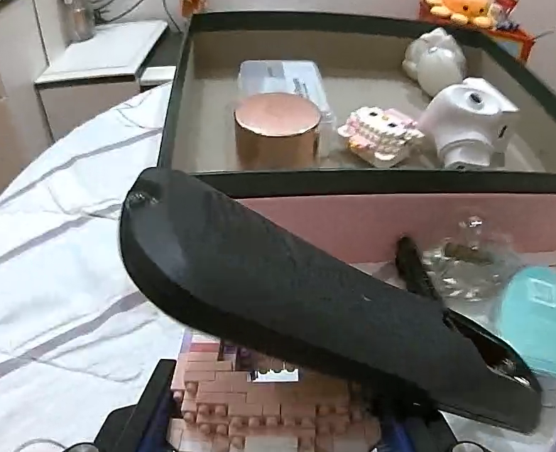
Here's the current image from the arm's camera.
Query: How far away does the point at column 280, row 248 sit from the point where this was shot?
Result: about 7.4 centimetres
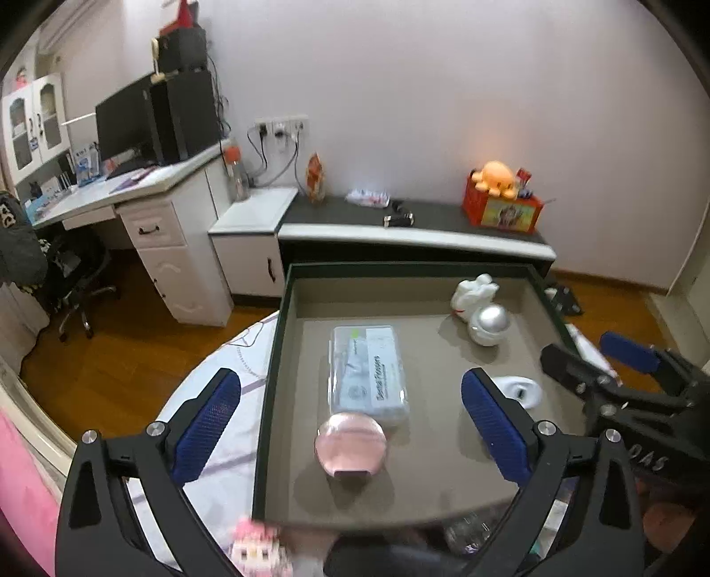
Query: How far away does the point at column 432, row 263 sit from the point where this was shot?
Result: about 27.6 centimetres
